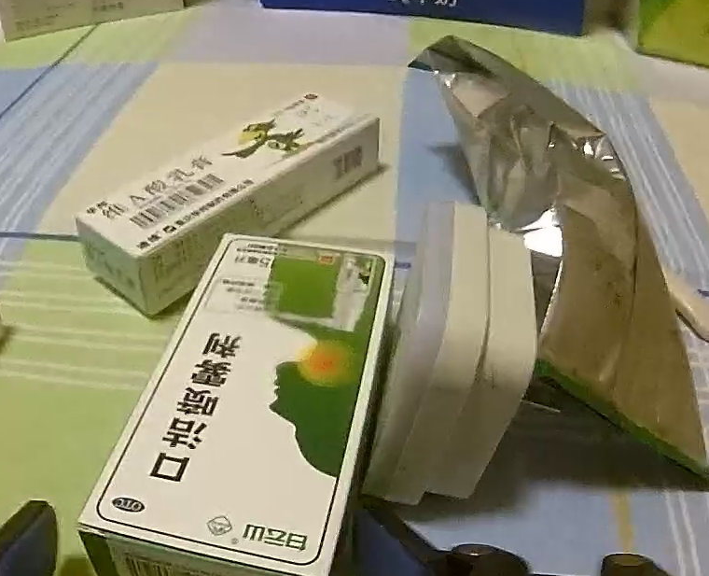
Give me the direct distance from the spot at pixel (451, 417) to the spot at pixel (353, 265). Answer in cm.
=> 7.1 cm
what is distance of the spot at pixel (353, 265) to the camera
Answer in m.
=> 0.206 m
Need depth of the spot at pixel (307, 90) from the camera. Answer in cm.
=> 35.9 cm
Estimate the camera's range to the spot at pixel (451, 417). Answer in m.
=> 0.147 m
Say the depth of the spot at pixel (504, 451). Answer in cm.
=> 19.1 cm
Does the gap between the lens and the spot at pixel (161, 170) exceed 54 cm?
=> no
